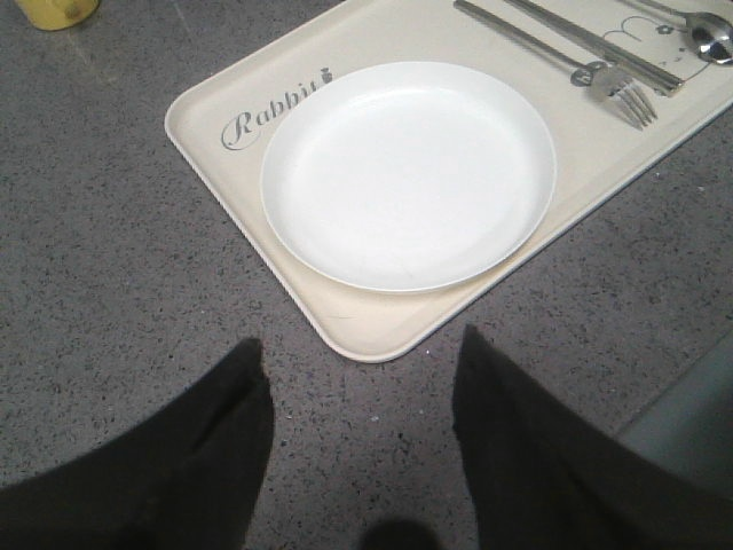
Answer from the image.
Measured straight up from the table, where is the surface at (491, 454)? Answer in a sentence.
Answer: Its height is 184 millimeters.
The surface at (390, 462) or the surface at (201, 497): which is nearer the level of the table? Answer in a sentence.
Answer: The surface at (390, 462) is lower.
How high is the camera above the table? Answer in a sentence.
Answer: The camera is at 288 millimeters.
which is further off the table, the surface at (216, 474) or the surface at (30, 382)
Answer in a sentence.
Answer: The surface at (216, 474) is higher.
